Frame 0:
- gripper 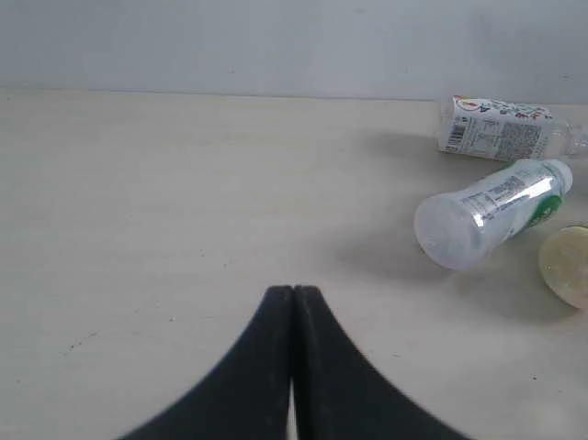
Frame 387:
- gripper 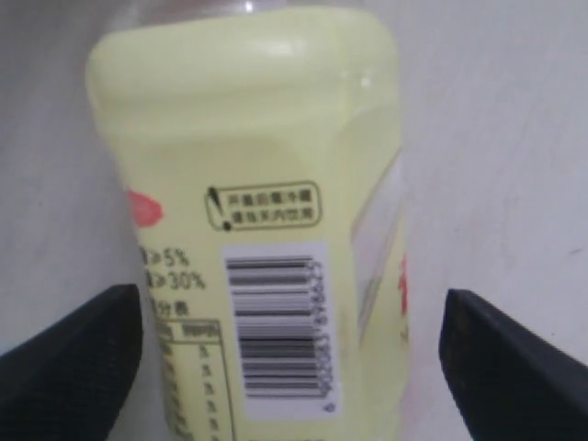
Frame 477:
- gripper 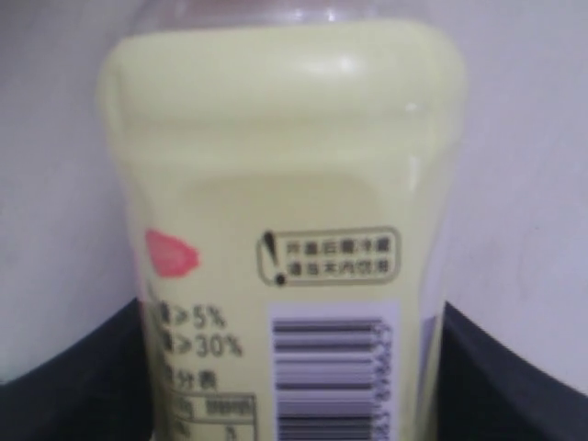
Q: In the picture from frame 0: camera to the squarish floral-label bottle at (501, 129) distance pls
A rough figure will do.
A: About 514mm
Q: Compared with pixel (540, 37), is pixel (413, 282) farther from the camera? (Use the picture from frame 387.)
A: Yes
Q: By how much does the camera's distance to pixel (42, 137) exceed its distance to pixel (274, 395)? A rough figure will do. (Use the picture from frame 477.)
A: About 51mm
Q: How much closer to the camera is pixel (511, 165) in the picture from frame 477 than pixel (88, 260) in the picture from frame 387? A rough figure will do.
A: 22mm
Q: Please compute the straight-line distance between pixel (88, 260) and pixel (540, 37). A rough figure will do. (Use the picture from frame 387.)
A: About 152mm
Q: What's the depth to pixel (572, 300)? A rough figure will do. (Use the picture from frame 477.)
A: About 138mm
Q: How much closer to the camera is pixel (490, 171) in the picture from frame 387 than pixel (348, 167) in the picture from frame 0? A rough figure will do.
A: 380mm
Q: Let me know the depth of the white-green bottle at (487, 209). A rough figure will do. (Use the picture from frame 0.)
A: About 363mm
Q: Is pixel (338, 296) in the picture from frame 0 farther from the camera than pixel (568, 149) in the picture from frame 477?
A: Yes
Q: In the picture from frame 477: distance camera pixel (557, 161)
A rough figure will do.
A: About 125mm
